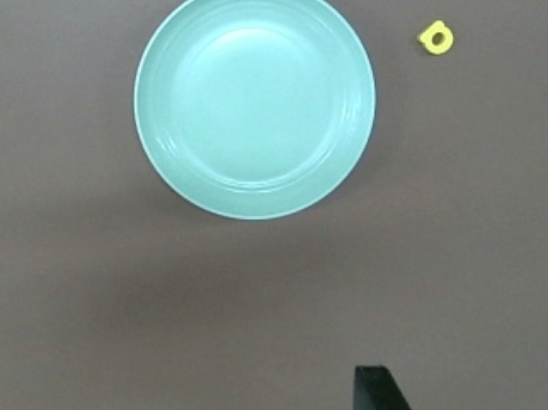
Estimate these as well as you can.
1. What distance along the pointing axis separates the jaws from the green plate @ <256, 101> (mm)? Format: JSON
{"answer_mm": 400}
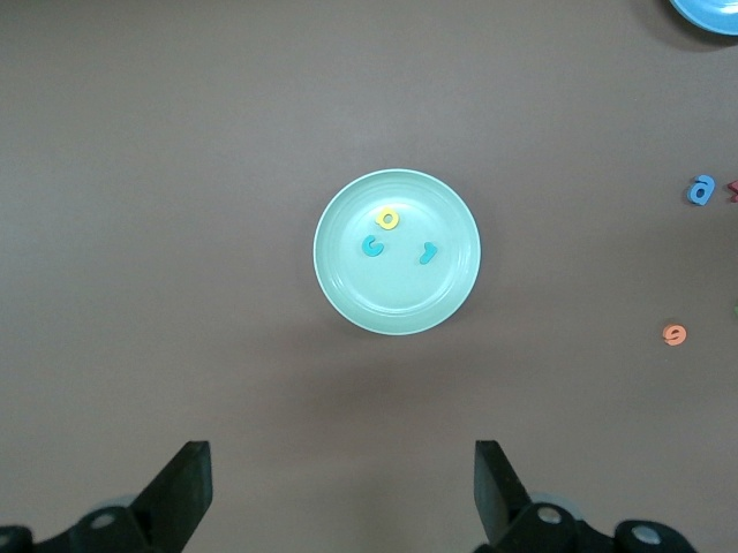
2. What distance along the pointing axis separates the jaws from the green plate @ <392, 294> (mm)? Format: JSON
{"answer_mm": 392}
